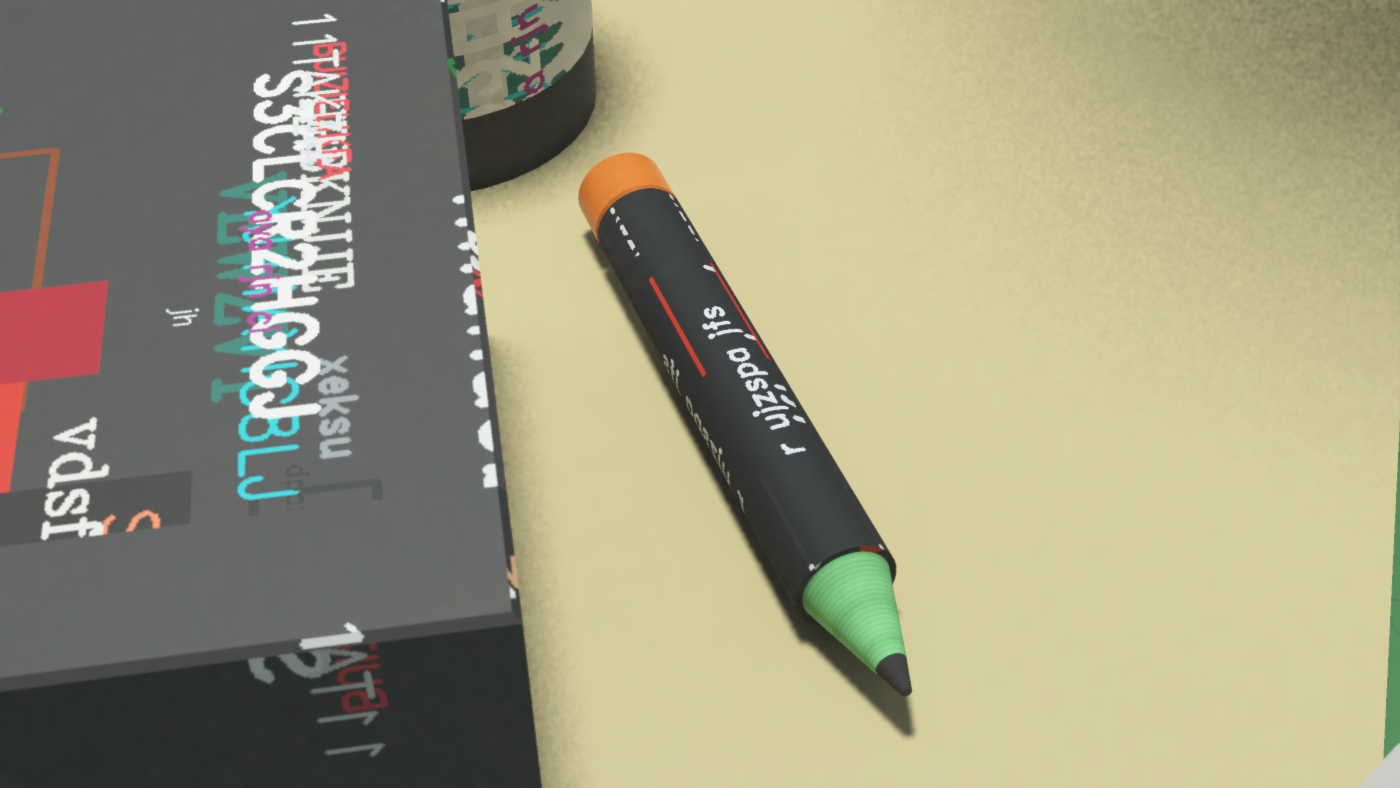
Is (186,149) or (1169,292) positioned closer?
(186,149)

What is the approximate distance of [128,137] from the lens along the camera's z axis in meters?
0.218

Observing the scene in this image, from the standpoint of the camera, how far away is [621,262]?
31.0 centimetres

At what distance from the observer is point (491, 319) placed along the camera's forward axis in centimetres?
31.5

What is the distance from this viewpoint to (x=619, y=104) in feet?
1.179

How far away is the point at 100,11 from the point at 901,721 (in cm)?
13.3

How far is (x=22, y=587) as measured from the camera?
169 millimetres

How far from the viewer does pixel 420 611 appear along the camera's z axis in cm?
16.7

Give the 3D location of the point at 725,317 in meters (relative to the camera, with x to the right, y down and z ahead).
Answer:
(0.004, -0.011, 0.293)

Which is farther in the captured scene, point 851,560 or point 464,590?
point 851,560

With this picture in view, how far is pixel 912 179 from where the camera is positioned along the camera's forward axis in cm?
34.1

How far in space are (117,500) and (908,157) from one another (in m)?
0.198

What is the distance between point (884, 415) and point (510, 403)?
0.187 feet

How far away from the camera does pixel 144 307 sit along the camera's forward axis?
0.645 feet

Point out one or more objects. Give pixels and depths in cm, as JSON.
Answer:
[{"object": "marker", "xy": [748, 415], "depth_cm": 27.7}]

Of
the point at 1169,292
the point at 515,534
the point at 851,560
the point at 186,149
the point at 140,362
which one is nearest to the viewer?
the point at 140,362

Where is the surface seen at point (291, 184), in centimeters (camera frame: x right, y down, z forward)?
(-4.4, -2.2, 21.1)
